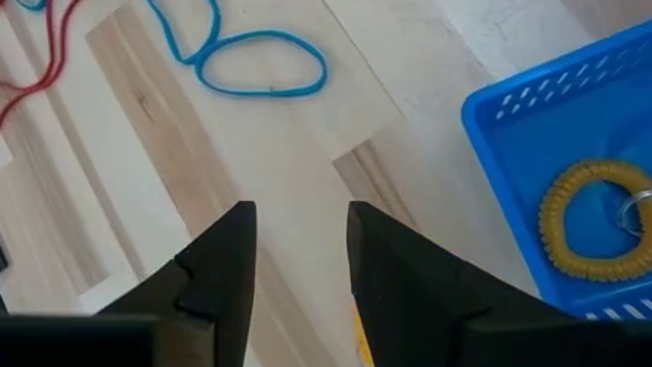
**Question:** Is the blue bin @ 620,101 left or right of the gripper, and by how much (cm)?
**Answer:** About 14.9 cm right, I think.

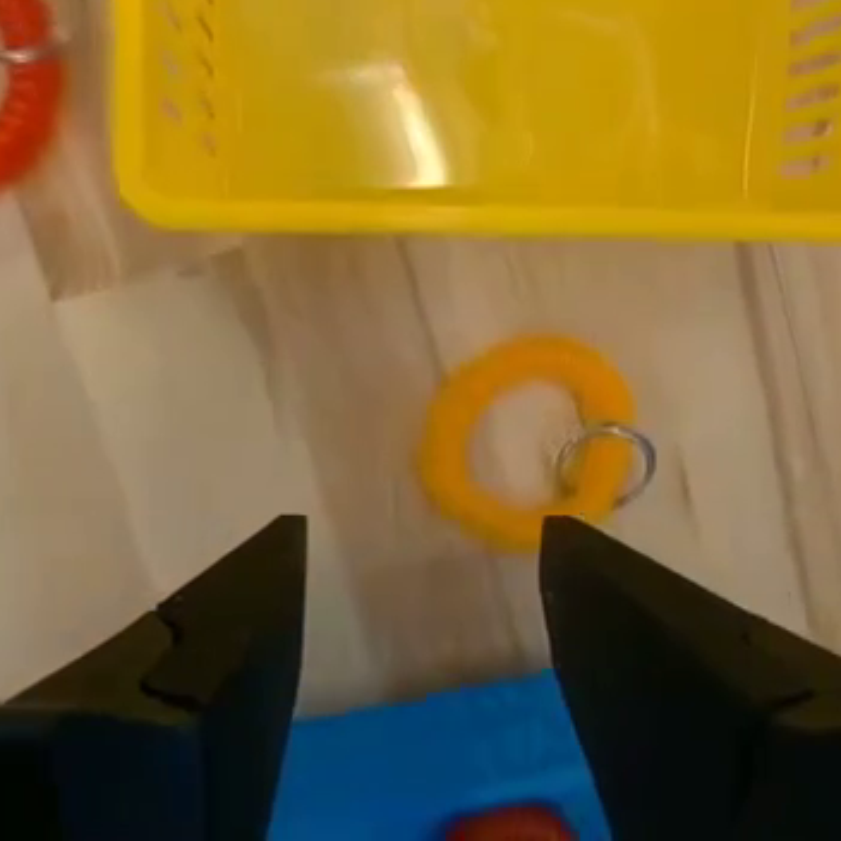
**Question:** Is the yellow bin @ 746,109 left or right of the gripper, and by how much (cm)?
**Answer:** About 8.0 cm right, I think.

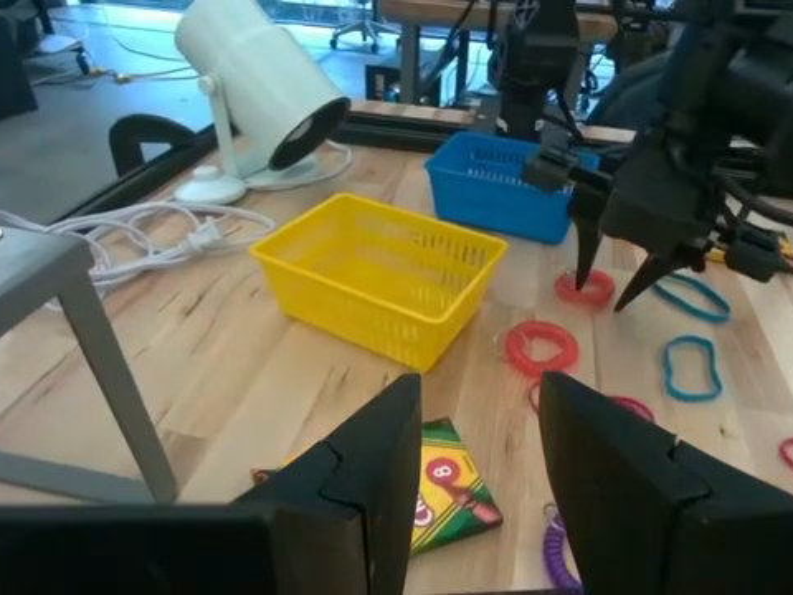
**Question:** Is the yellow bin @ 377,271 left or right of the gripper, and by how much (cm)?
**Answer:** About 6.2 cm left, I think.

